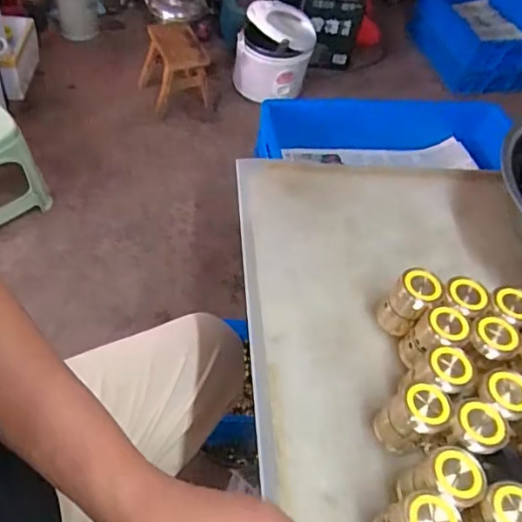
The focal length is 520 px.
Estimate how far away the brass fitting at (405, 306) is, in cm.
47.9
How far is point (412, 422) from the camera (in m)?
0.393
